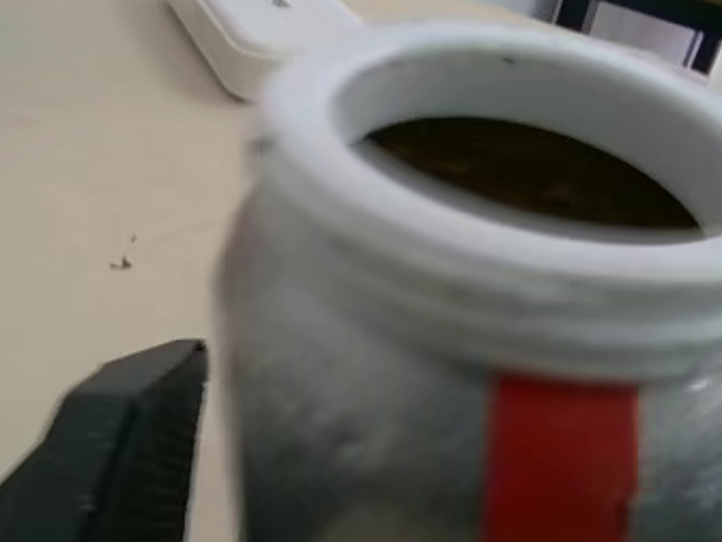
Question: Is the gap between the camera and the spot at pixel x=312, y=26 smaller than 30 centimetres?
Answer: no

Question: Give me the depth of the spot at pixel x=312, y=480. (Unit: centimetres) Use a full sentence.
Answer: The distance from the camera to the spot at pixel x=312, y=480 is 6.0 centimetres.

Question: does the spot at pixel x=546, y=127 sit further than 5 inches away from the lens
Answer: no

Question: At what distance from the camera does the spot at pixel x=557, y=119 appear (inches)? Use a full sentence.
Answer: The distance from the camera to the spot at pixel x=557, y=119 is 2.9 inches.

